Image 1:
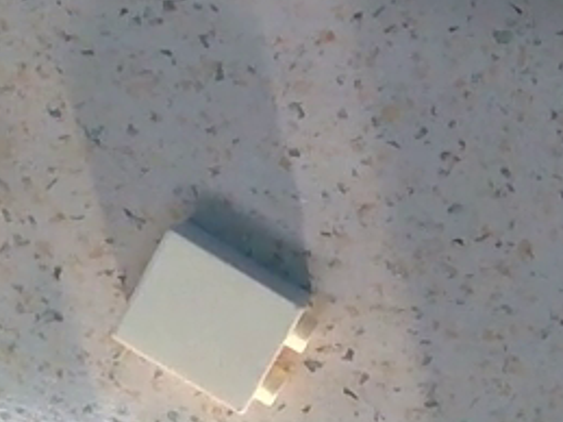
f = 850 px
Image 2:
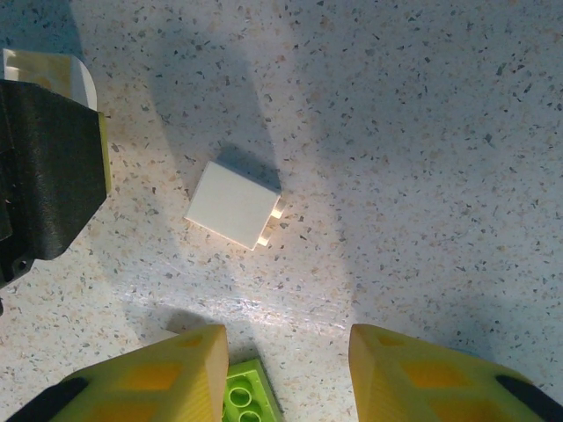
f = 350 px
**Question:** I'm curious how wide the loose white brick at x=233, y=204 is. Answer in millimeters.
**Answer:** 37

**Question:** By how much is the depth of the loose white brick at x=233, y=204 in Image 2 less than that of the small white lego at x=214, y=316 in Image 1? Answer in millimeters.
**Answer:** 39

